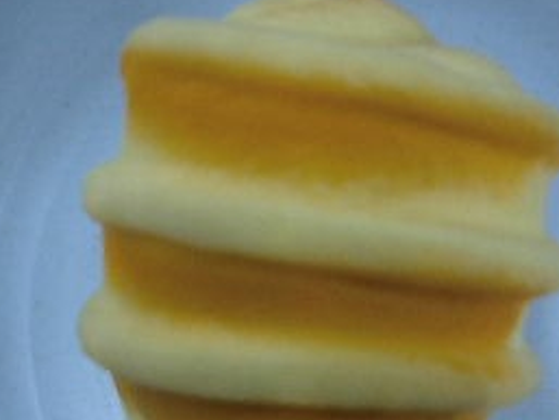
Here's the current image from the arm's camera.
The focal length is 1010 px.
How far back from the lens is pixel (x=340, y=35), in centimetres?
11.7 centimetres
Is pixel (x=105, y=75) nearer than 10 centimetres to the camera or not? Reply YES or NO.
NO
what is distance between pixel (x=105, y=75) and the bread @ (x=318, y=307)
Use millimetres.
93 millimetres
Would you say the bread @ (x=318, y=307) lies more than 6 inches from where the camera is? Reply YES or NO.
NO
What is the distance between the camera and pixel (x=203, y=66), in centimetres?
11.3 centimetres
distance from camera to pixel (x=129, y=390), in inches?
4.8 inches
